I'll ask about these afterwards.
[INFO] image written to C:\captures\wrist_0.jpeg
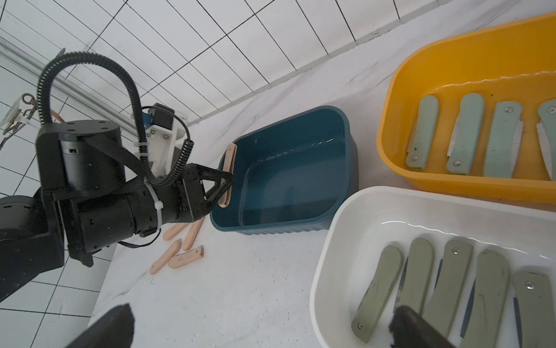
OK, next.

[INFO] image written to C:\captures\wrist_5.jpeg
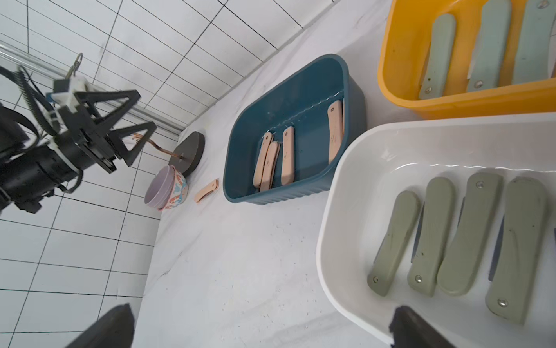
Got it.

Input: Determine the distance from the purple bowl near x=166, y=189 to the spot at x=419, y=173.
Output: Close to 57.0 cm.
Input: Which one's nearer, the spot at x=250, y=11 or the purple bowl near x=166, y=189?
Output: Going with the spot at x=250, y=11.
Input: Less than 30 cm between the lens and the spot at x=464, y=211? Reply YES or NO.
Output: YES
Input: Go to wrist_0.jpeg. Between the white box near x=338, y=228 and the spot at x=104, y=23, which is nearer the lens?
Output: The closer one is the white box near x=338, y=228.
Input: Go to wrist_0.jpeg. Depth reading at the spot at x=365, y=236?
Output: That's 32.9 cm.
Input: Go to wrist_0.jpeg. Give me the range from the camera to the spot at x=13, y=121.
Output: Roughly 43.9 cm from the viewpoint.
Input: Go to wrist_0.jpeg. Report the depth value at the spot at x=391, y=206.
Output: About 30.1 cm from the camera.
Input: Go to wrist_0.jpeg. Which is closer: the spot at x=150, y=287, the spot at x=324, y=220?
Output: The spot at x=324, y=220, I think.
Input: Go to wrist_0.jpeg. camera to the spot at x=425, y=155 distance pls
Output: That's 32.6 cm.
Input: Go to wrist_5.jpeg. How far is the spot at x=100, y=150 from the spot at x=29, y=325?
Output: Somewhere around 55.3 cm.
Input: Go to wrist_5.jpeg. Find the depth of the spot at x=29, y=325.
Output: Close to 58.8 cm.
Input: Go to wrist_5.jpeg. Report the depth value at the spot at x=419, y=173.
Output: The camera is 27.6 cm from the spot at x=419, y=173.
